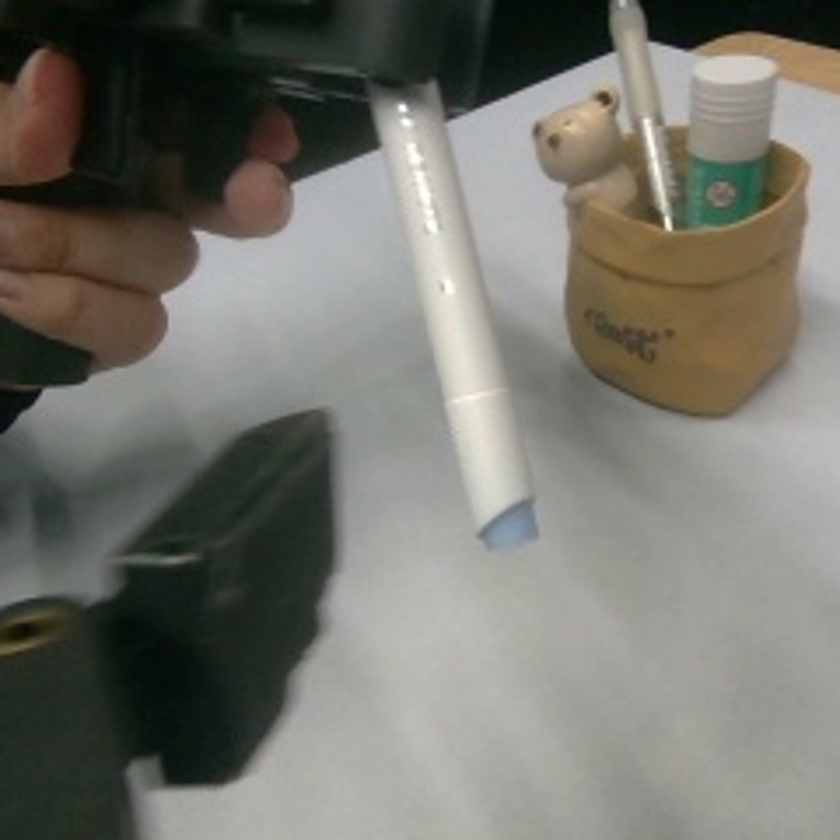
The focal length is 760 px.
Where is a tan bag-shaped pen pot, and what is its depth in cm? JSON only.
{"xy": [680, 299], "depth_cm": 23.7}
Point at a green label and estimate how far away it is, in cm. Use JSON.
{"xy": [722, 190], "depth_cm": 24.4}
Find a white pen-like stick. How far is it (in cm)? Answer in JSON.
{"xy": [404, 103], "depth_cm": 13.6}
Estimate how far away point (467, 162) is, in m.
0.47
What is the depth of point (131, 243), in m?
0.18
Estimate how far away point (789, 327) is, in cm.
26.5
